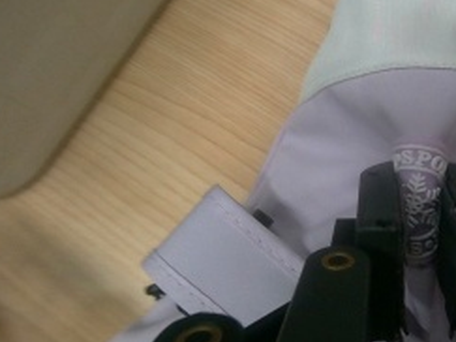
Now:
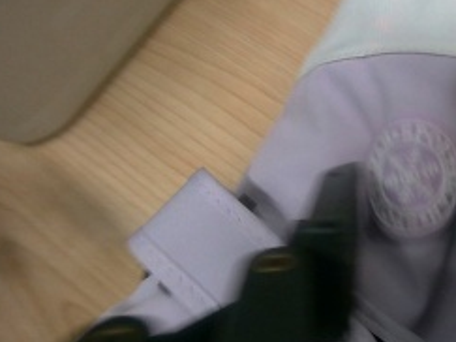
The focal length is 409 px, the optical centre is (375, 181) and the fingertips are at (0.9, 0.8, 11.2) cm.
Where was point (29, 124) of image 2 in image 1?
[3, 176]
